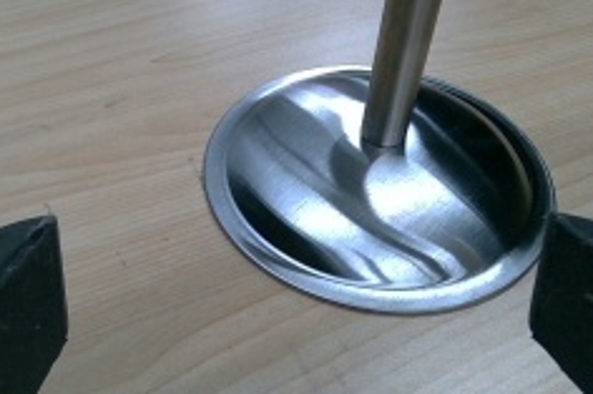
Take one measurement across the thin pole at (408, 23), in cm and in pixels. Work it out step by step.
Actual size ≈ 1.8 cm
Endpoints: (382, 16), (433, 30)
Size in pixels = √((433 − 382)² + (30 − 16)²) = 53 px
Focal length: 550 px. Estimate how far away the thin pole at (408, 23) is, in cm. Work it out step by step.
Distance = focal length × actual size ÷ size in pixels = 550 × 1.8 ÷ 53 = 18.7 cm
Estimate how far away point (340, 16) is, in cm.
32.5
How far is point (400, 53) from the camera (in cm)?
19.0
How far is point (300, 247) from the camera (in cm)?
20.6
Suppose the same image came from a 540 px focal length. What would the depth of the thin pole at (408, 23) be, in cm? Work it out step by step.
Distance = focal length × actual size ÷ size in pixels = 540 × 1.8 ÷ 53 = 18.3 cm
